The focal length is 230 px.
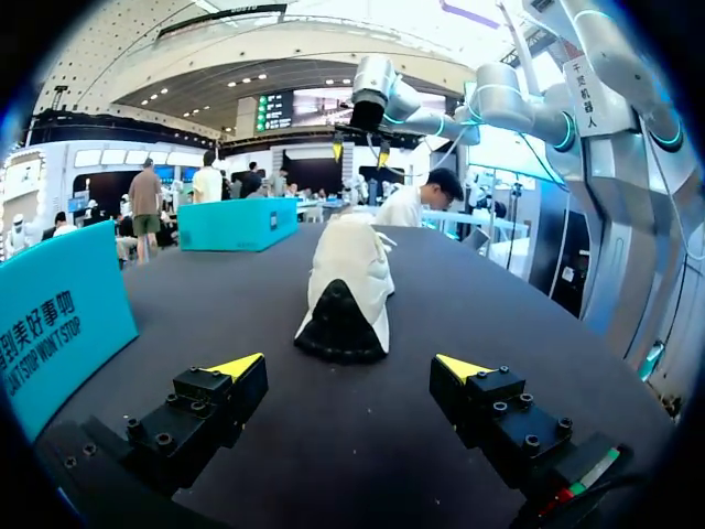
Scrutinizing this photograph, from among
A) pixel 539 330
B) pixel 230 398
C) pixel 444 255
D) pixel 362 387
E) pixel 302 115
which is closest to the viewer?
pixel 230 398

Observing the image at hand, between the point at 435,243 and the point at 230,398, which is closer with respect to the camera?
the point at 230,398

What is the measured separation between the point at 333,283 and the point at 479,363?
0.166 m

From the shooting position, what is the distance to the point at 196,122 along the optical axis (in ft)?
17.623

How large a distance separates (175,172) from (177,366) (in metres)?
7.755

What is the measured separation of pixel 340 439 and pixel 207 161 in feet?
10.243

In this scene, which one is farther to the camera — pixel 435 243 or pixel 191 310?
pixel 435 243

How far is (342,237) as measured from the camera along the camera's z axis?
0.187 meters

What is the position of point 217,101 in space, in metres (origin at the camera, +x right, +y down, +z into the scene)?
(-4.006, -5.066, 4.785)

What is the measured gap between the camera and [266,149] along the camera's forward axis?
6.242 meters

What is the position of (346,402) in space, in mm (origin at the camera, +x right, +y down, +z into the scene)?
(-3, 101, 157)

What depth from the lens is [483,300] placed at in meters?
0.337

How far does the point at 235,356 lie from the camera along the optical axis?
19.6 centimetres

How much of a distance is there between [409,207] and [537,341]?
3.634 ft

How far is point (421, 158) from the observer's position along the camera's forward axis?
593.1 cm

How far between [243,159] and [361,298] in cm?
790.2

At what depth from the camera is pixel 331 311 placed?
18.3cm

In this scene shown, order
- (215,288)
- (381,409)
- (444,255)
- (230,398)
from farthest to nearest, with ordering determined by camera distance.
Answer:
(444,255)
(215,288)
(381,409)
(230,398)

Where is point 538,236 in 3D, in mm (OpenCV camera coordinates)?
(1579, -284, 1480)

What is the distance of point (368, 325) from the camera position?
0.193 metres

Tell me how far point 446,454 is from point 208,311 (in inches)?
12.22

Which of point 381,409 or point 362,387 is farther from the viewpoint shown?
point 362,387

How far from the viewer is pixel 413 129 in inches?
25.94
